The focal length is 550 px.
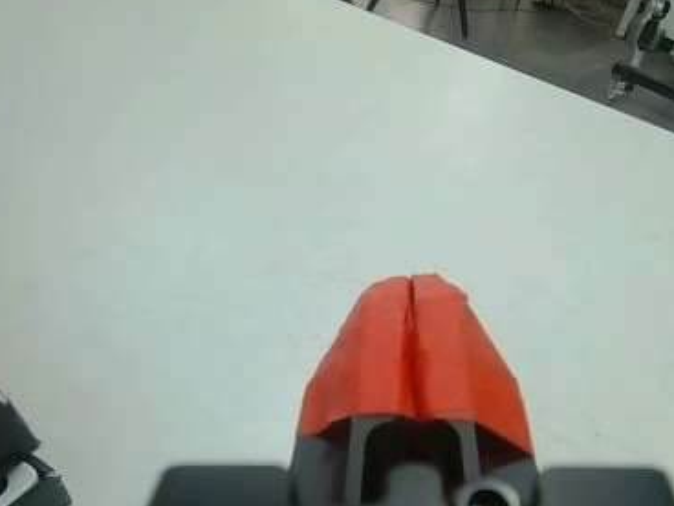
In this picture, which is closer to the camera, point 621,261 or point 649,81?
point 621,261

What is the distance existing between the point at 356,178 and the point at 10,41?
31.0cm

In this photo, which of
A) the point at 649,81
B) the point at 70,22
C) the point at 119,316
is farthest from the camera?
the point at 649,81

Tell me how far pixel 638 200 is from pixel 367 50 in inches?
11.86

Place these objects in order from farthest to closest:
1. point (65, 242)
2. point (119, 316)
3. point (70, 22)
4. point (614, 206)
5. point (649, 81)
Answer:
point (649, 81), point (70, 22), point (614, 206), point (65, 242), point (119, 316)

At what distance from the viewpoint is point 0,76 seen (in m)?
0.440

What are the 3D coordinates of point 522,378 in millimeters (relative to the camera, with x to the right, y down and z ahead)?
(89, 59, 248)

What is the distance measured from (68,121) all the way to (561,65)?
8.835 feet

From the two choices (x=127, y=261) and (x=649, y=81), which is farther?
(x=649, y=81)

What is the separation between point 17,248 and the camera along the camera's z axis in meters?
0.294

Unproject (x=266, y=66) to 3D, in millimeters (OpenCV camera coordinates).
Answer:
(-57, -155, 508)

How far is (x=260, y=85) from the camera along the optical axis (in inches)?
18.71

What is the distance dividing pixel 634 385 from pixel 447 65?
15.81 inches

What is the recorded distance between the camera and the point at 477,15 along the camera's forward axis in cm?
310.3

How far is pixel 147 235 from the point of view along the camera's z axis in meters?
0.311

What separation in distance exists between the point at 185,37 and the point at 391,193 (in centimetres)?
27.8

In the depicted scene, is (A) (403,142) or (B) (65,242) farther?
(A) (403,142)

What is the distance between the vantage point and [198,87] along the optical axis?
1.513 ft

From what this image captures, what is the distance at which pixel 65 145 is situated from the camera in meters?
0.373

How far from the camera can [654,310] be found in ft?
0.970

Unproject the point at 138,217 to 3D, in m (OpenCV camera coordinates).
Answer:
(-0.107, -0.018, 0.323)

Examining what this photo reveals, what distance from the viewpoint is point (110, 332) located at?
0.254 m

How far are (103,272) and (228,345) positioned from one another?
7.8 cm
